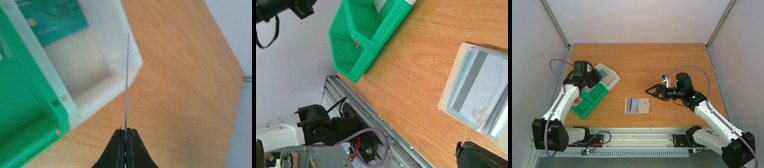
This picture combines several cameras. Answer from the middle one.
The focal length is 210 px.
the card at [485, 85] left or right of hand: Right.
the card at [485, 85] forward distance from tips along the approach axis: 0.154 m.
